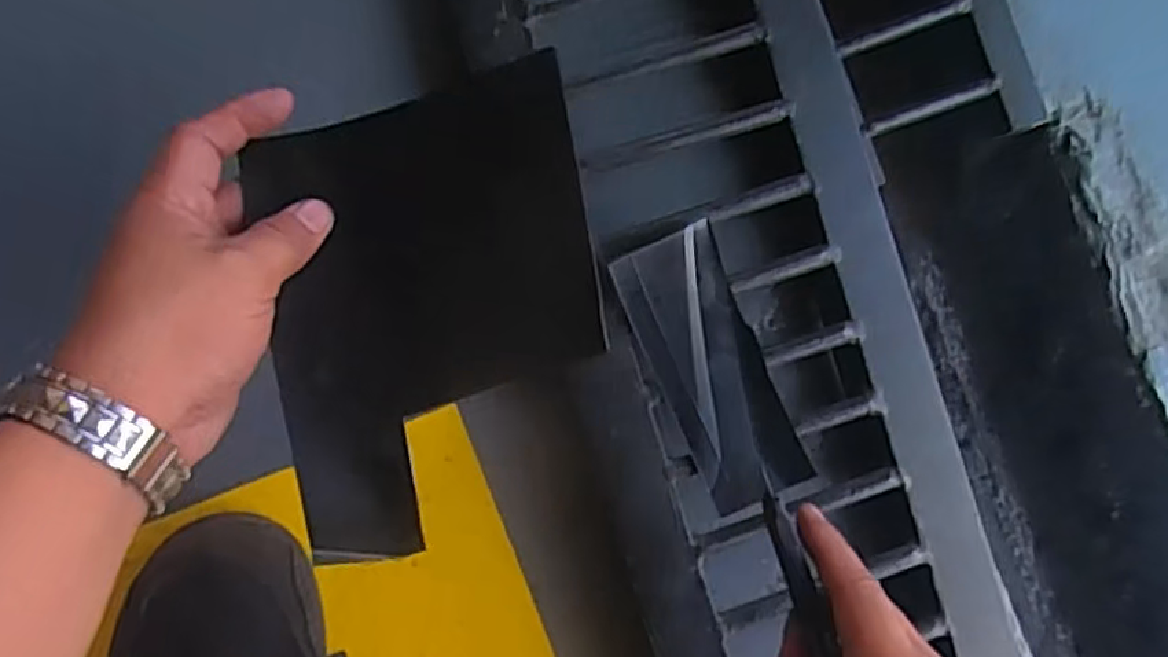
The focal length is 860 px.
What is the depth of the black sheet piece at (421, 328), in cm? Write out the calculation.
Edges: (332, 126), (419, 551)
Physical size ≈ 18.1 cm
Size in the image = sqrt((419 - 332)^2 + (551 - 126)^2) = 434 px
Depth = focal length * physical size / size in the image = 860 * 18.1 / 434 = 35.9 cm
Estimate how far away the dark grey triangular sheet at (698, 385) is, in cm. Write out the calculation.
Edges: (652, 241), (762, 498)
Physical size ≈ 14.6 cm
Size in the image = sqrt((762 - 652)^2 + (498 - 241)^2) = 280 px
Depth = focal length * physical size / size in the image = 860 * 14.6 / 280 = 44.8 cm
